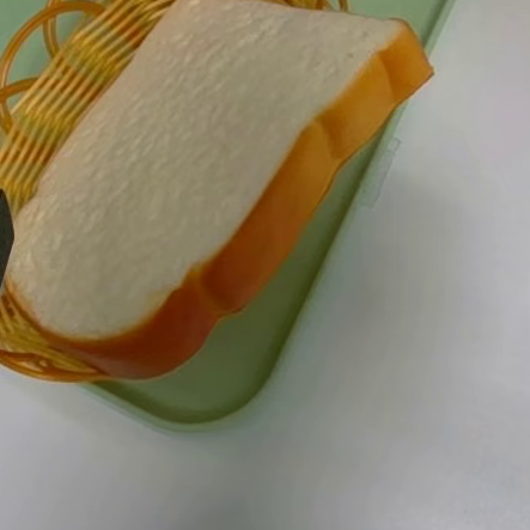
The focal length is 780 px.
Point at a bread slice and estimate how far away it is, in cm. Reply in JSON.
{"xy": [260, 85], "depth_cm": 23.7}
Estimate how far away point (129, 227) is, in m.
0.235
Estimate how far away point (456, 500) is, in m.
0.271
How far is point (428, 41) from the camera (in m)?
0.312
